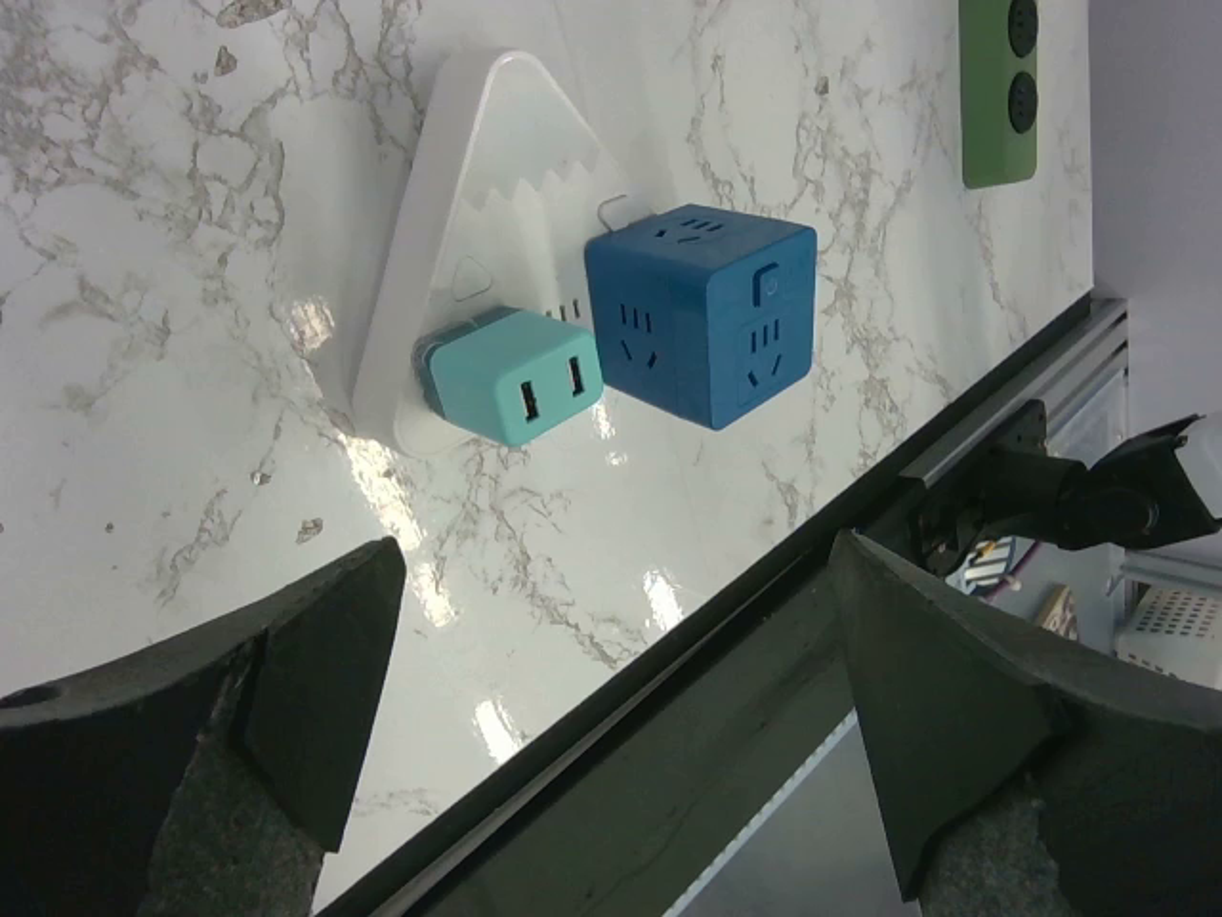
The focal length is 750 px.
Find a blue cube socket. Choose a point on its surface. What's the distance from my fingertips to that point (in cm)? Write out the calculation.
Where the fingertips would meet: pixel (613, 554), depth ≈ 14.9 cm
Blue cube socket: pixel (699, 316), depth ≈ 24.0 cm
Forward = object depth - fingertip depth = 24.0 - 14.9 = 9.1 cm
Right of the fingertips ≈ 2.7 cm
Down from the fingertips ≈ -6.5 cm
Total distance = √(forward² + right² + down²) = √(9.1² + 2.7² + (-6.5)²) = 11.5 cm
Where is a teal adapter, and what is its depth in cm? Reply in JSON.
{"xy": [510, 381], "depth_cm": 21.0}
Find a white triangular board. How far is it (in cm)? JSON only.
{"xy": [468, 209], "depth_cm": 23.4}
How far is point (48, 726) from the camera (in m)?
0.061
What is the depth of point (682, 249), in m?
0.250
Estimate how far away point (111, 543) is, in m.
0.223
